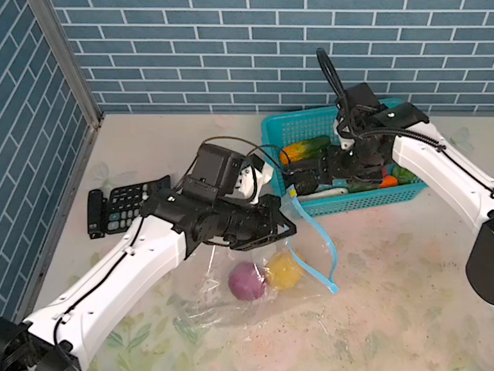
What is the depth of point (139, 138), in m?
1.195
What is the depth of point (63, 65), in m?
1.115
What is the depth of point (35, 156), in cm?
100.5
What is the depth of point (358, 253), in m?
0.981
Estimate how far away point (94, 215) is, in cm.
100.4
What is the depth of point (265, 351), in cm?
85.8
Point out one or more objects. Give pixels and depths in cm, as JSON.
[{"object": "black desk calculator", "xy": [122, 199], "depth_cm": 104.8}]
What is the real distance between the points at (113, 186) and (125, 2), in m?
0.409
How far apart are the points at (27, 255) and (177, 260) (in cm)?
59.5
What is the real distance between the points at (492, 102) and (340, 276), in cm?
64.8
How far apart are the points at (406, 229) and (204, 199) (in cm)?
55.5
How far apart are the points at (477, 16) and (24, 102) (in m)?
0.985
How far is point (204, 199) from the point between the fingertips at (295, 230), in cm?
21.2
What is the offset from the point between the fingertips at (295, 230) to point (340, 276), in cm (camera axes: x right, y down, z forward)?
8.9, 11.9, 15.9
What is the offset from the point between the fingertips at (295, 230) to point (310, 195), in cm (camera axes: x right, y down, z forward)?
2.9, -4.0, 22.3
